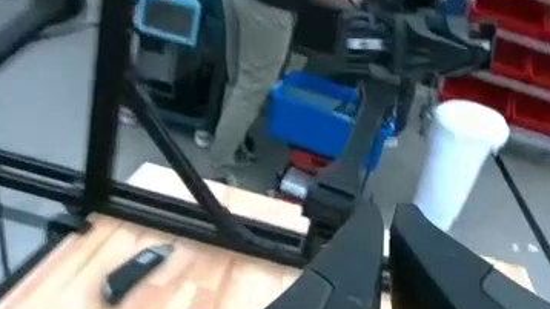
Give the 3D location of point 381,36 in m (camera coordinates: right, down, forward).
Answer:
(0.102, -0.112, 0.464)

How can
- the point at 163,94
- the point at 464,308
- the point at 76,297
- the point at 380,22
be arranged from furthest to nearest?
the point at 163,94 > the point at 76,297 > the point at 380,22 > the point at 464,308

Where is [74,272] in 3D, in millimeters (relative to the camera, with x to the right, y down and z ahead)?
(-255, 152, 681)

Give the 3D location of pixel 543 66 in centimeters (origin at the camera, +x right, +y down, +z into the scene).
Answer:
(198.8, -64.8, 347.9)

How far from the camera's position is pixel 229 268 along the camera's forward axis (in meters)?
0.753

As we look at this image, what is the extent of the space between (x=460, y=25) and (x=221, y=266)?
0.480 m

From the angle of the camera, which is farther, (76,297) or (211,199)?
(211,199)

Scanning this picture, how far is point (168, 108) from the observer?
9.000 feet

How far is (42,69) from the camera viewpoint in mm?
3330

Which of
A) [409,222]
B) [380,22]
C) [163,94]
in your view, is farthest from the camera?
[163,94]

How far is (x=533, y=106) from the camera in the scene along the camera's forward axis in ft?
11.669

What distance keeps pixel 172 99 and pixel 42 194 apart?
6.394 ft

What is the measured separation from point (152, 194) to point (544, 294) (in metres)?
2.172

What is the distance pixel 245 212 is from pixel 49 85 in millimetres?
2674

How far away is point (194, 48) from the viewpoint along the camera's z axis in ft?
8.347

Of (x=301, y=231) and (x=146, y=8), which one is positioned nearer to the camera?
(x=301, y=231)

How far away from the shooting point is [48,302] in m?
0.632

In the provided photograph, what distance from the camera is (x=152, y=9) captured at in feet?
8.103

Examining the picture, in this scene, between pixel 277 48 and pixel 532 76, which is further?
pixel 532 76

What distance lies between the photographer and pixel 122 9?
682mm

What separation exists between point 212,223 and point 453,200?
1.859 meters

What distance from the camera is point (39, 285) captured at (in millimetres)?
651

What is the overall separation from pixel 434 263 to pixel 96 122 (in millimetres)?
733
